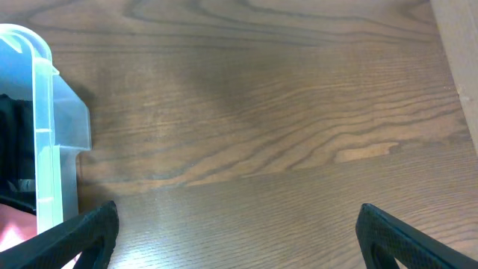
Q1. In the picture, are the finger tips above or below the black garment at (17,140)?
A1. below

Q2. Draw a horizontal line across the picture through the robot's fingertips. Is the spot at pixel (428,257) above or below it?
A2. below

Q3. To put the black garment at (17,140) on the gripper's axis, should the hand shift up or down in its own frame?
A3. down

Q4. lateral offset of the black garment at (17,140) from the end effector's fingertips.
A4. 26.2 cm left

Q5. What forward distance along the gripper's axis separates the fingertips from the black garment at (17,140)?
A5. 18.2 cm

